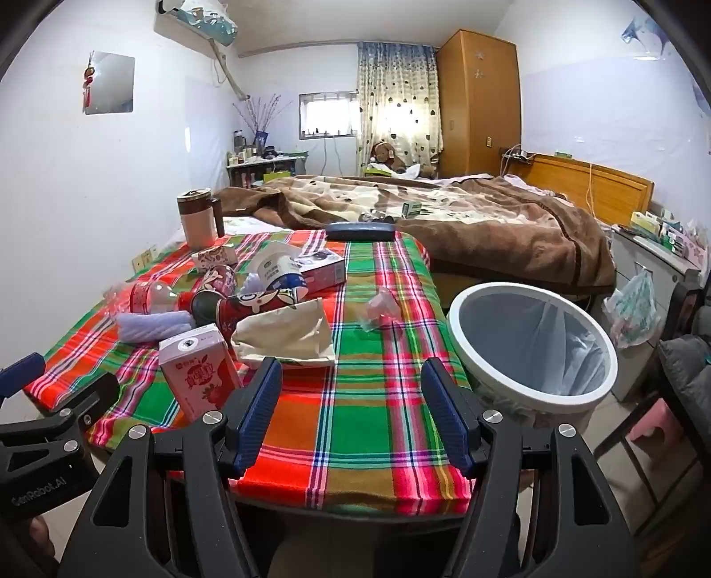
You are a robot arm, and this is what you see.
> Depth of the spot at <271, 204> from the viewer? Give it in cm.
103.3 centimeters
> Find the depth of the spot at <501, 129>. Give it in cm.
173.1 centimeters
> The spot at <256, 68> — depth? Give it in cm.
208.4 centimeters
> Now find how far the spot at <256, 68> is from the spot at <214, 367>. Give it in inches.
129.3 inches
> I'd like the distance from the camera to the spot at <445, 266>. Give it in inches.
30.6 inches
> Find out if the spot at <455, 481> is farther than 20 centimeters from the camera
nope
